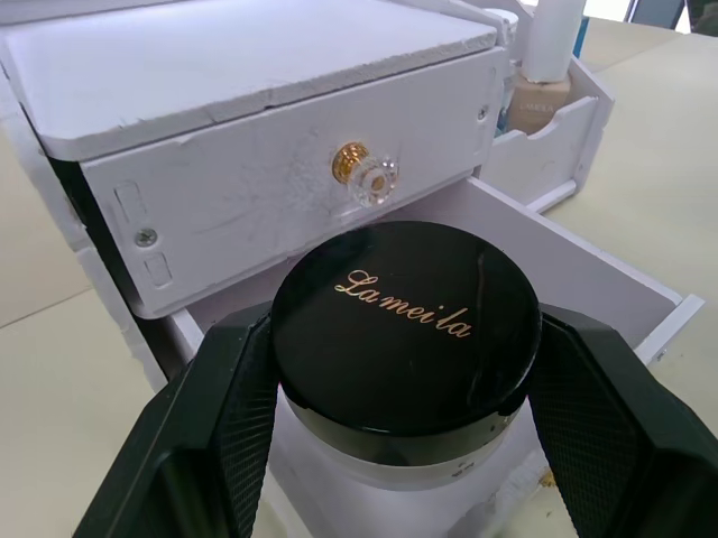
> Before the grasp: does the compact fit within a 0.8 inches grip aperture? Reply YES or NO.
NO
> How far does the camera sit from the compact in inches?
About 3 inches
